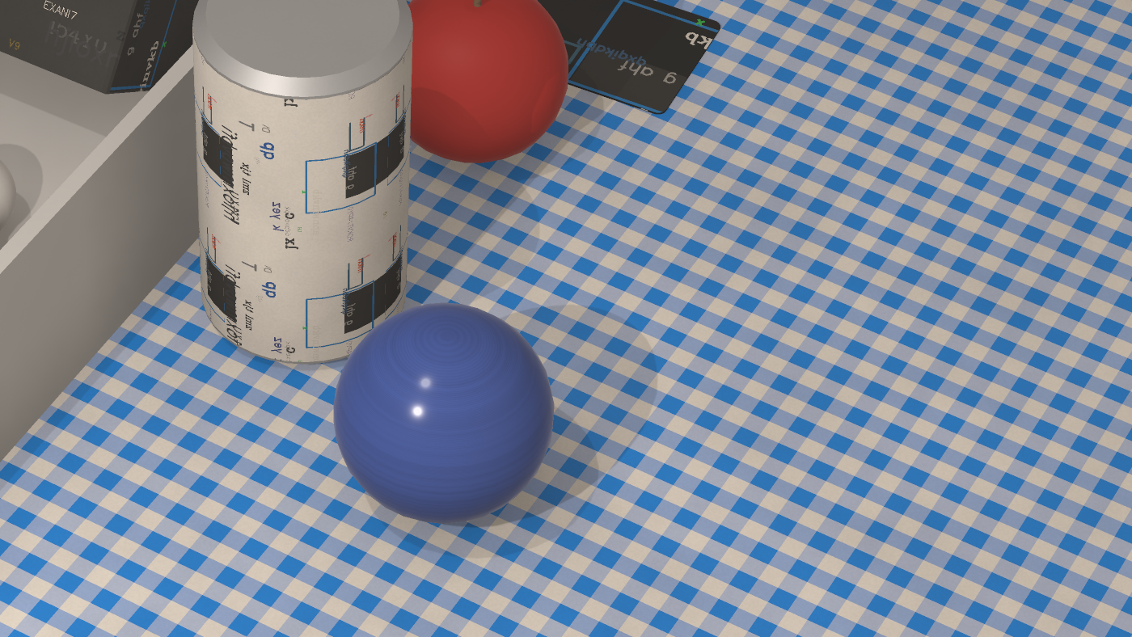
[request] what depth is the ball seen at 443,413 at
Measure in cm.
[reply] 105.1 cm
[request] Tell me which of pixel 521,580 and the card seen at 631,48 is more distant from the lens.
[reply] The card seen at 631,48
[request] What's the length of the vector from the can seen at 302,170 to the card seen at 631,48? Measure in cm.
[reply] 21.2 cm
